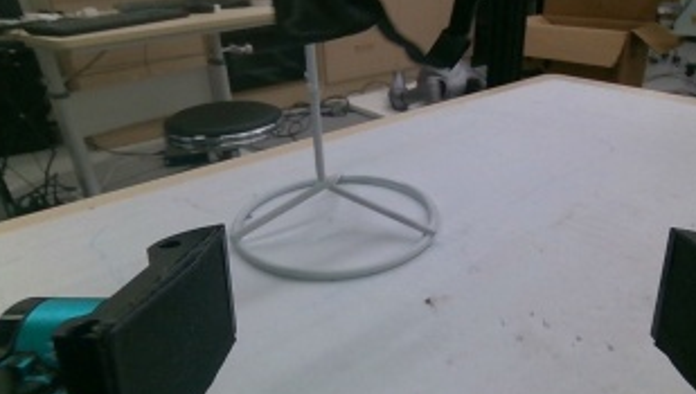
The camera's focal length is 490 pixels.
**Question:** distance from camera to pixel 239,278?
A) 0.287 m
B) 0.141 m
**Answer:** A

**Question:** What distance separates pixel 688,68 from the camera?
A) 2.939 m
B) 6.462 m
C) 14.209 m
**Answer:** A

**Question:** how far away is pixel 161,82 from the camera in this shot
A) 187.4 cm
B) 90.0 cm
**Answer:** A

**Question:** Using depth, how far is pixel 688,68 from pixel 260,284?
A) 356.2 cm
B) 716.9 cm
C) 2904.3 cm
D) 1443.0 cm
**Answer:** A

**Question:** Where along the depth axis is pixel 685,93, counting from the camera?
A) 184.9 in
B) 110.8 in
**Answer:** B

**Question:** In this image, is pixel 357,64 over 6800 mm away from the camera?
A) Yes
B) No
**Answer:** B

